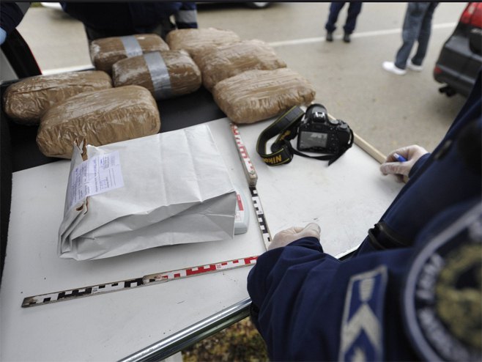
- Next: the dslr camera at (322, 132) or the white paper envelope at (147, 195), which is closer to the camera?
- It looks like the white paper envelope is nearer.
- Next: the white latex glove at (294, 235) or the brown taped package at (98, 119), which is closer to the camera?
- It looks like the white latex glove is nearer.
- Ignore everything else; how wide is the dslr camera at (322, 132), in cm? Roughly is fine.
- Around 12cm across.
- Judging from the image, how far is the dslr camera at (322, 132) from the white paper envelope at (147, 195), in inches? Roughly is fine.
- Estimated: 17in.
